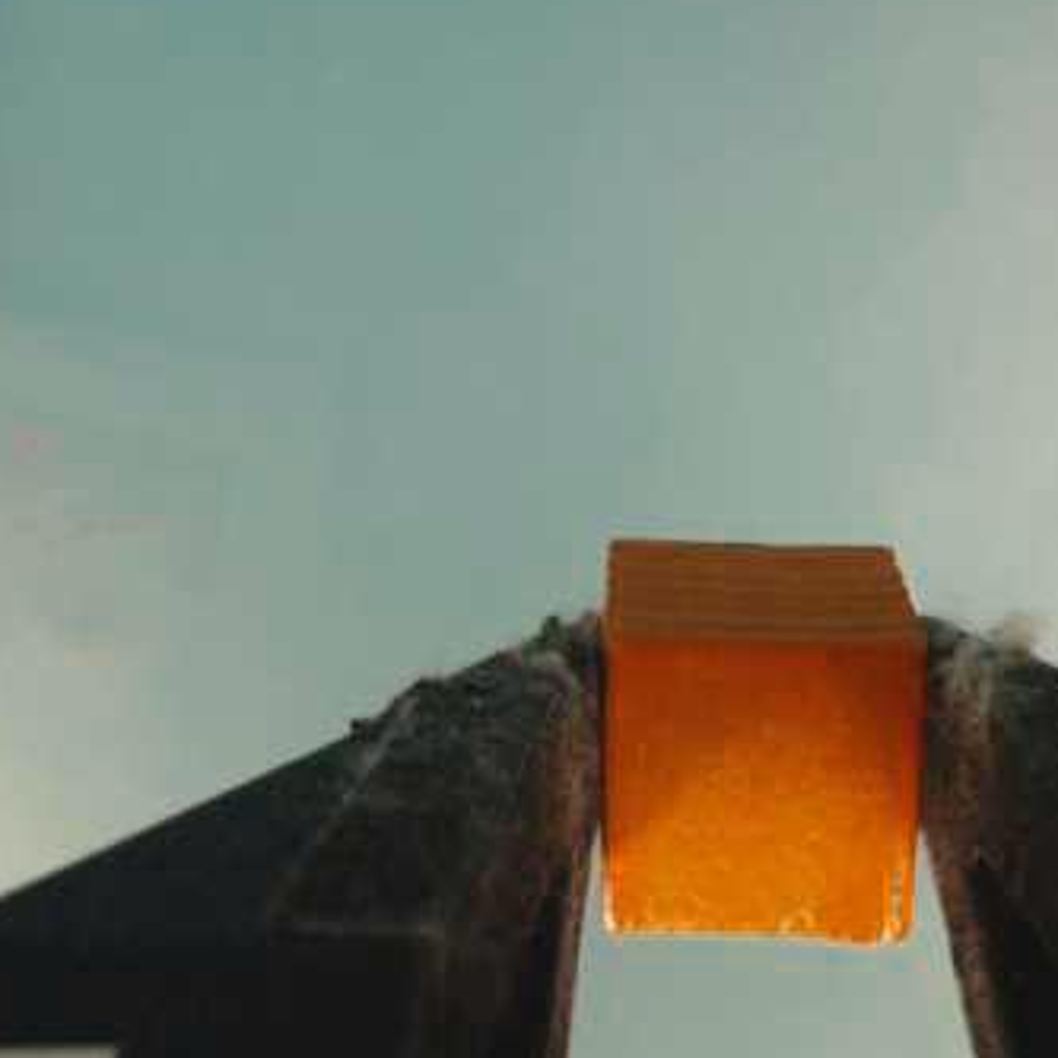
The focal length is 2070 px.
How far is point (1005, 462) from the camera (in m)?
0.393
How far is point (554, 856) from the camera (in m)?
0.129
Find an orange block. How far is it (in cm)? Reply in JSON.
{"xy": [760, 770], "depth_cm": 14.2}
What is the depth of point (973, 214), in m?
0.378
